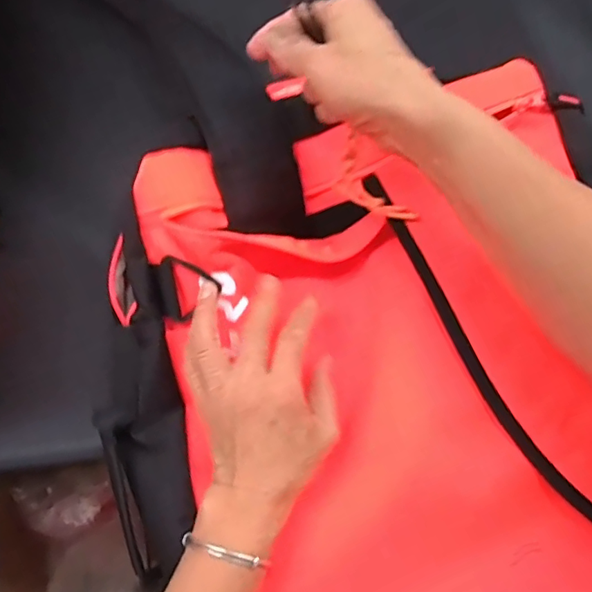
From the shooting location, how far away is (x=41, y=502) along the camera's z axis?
77.5 cm

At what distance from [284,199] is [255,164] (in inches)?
1.41

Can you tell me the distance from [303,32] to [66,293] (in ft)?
0.939

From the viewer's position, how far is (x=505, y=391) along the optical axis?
14.10 inches

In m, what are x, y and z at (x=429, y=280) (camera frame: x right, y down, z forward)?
(0.097, -0.010, 0.375)

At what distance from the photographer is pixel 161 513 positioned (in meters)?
0.352

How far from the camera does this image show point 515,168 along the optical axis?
0.963ft

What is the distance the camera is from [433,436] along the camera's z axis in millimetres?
375

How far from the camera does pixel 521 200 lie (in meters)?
0.296

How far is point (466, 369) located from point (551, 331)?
7.3 centimetres

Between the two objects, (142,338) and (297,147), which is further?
(297,147)

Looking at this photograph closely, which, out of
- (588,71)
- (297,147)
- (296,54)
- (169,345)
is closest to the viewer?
(296,54)

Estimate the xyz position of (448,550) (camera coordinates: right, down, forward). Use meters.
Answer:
(0.111, 0.186, 0.356)

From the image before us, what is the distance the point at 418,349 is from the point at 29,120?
1.273 ft

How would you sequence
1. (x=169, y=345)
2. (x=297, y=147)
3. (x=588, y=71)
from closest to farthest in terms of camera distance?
(x=169, y=345) → (x=297, y=147) → (x=588, y=71)

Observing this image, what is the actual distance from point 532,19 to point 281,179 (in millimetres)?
303

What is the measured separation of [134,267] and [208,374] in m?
0.092

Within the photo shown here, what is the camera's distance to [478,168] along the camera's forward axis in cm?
29.9

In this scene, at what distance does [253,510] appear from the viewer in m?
0.313

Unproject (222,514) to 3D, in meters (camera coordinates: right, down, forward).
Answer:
(-0.047, 0.141, 0.317)

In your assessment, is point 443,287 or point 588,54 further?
point 588,54

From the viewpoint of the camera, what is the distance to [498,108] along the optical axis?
0.409m
